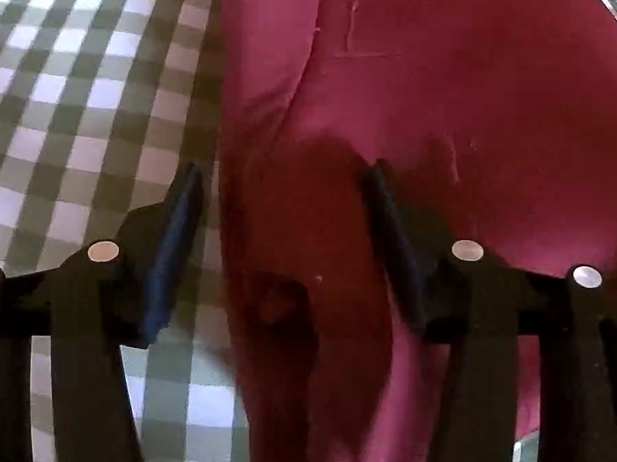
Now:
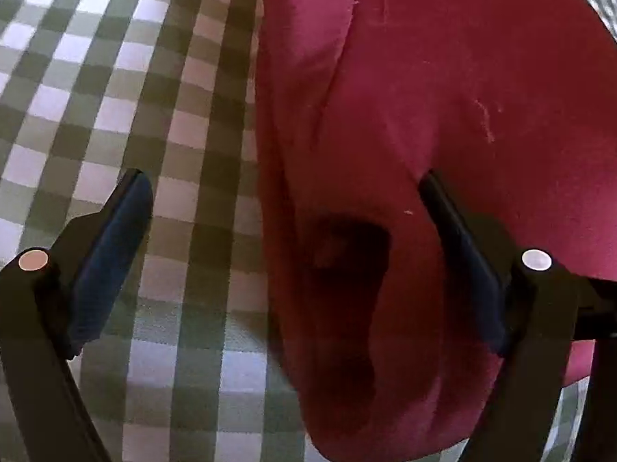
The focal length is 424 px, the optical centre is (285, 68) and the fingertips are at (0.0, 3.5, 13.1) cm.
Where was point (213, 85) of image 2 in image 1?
[185, 116]
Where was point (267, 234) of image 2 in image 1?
[227, 271]
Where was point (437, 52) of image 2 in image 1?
[412, 67]
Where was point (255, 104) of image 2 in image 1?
[221, 136]
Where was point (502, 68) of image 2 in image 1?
[483, 77]
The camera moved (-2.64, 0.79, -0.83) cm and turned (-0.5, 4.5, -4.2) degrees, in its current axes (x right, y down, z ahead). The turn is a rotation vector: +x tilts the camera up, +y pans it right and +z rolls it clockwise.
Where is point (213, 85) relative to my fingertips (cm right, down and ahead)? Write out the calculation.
Same point in image 1: (185, 116)
Lens distortion: small
With the camera's turn undone = (185, 116) rotated by (0.5, -4.5, 4.2) degrees = (146, 104)
Parallax in x = 146 − 213 = -67 px
Pixels from centre = 146 − 285 = -139 px
Depth = (focal length × move right − pixels from centre × move ahead) ÷ parallax = (424 × (-2.64) − (-139) × (-0.83)) ÷ (-67) = (-1119.36 − 115.37) ÷ (-67) = -1234.73 ÷ (-67) = 18.4 cm
Right of the camera = (x − centre x) × depth ÷ focal length = (213 − 285) × 18.4 ÷ 424 = -3.1 cm
Down from the camera = (y − centre y) × depth ÷ focal length = (85 − 68) × 18.4 ÷ 424 = 0.7 cm
From the fingertips = (right, down, depth) − fingertips = (-3.1, 0.7, 18.4) − (0.0, 3.5, 13.1) = (-3.1, -2.8, 5.3) cm
If I closed now, would that point be between the fingertips? no
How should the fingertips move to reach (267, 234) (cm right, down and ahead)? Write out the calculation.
Same point in image 1: (227, 271)
Lens distortion: large, but it has little effect on this depth
With the camera's turn undone = (227, 271) rotated by (0.5, -4.5, 4.2) degrees = (178, 263)
Parallax in x = 178 − 267 = -89 px
Pixels from centre = 178 − 285 = -107 px
Depth = (focal length × move right − pixels from centre × move ahead) ÷ parallax = (424 × (-2.64) − (-107) × (-0.83)) ÷ (-89) = (-1119.36 − 88.81) ÷ (-89) = -1208.17 ÷ (-89) = 13.6 cm
Right of the camera ≈ -0.6 cm
Down from the camera ≈ 5.7 cm
From the fingertips = (right, down, depth) − fingertips = (-0.6, 5.7, 13.6) − (0.0, 3.5, 13.1) = (-0.6, 2.2, 0.5) cm
If I closed now, would that point be between the fingertips? no
